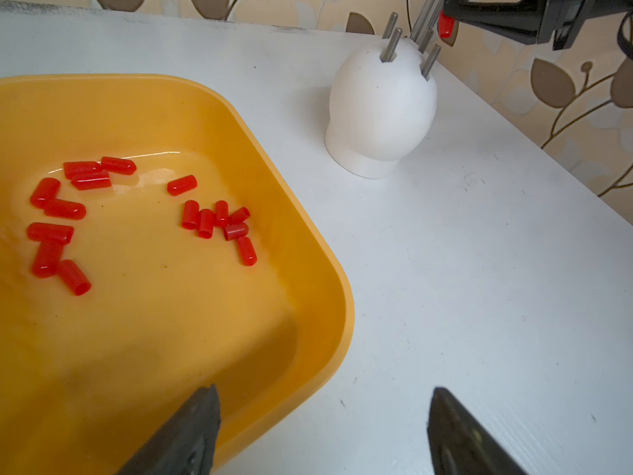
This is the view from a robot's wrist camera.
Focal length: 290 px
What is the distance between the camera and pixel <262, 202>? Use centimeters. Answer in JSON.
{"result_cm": 22.8}
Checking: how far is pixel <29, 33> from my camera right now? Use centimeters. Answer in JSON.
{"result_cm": 31.5}
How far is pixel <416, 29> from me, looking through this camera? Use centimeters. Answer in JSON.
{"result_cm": 73.0}
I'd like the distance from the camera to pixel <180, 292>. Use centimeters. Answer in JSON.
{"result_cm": 20.4}
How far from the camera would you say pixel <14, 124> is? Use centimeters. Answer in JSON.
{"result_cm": 19.3}
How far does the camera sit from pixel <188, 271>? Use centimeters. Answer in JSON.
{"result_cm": 21.4}
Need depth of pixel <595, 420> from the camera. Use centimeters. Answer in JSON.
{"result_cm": 24.6}
